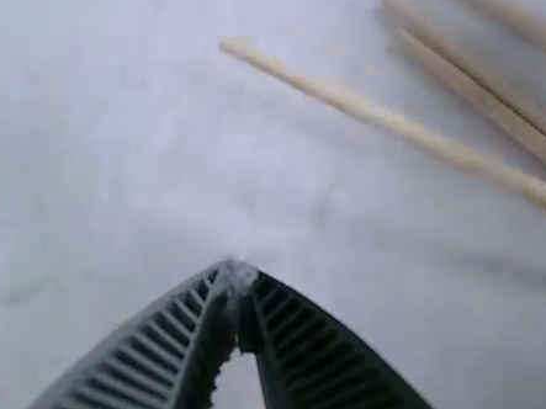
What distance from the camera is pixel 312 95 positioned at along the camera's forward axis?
0.566 feet

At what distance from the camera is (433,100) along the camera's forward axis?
0.167 metres

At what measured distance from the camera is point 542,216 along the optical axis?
0.499 feet

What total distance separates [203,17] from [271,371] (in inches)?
5.12

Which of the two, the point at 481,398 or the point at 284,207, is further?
the point at 284,207

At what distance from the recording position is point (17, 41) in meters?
0.195

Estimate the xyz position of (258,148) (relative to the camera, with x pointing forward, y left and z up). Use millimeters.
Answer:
(169, 5, 17)

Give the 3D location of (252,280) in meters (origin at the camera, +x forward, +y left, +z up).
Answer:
(0.124, 0.005, -0.017)

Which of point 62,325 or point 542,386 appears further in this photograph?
point 62,325

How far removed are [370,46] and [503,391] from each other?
4.14 inches

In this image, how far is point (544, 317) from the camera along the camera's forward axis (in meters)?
0.143

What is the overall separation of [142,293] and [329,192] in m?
0.061

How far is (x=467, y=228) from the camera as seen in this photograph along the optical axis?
6.05 inches

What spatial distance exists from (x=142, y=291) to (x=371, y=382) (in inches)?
3.37

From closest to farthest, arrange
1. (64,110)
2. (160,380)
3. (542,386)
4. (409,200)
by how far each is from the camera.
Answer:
(160,380), (542,386), (409,200), (64,110)

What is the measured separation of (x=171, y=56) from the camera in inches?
7.24

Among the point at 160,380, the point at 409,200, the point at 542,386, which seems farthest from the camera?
the point at 409,200

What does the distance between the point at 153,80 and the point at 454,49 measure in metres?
0.096

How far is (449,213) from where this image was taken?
0.511ft

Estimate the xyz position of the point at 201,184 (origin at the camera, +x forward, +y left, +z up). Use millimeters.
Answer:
(168, 22, 6)

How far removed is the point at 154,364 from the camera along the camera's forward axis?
0.318 ft

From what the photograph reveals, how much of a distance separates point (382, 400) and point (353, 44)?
12.0 centimetres

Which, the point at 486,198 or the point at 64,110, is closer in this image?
the point at 486,198
